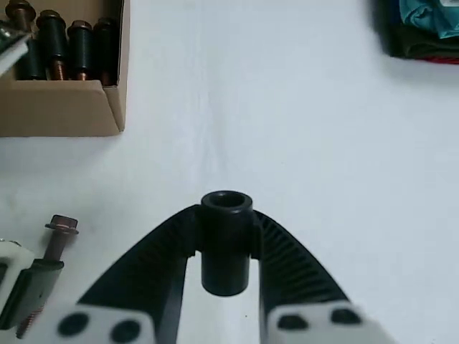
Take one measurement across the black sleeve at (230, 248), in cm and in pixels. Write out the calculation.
Actual size ≈ 4.2 cm
Edge pixels: (227, 191), (233, 295)
Size in the image = sqrt((233 - 227)^2 + (295 - 191)^2) = 104 px
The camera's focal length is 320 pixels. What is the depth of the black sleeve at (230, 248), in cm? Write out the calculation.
Distance from the camera = focal length * actual size / size in the image = 320 * 4.2 / 104 = 12.9 cm
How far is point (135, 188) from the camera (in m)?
0.236
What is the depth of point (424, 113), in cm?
30.3
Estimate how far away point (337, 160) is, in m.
0.272
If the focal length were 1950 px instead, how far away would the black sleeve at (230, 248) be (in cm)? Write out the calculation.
Distance from the camera = focal length * actual size / size in the image = 1950 * 4.2 / 104 = 78.8 cm
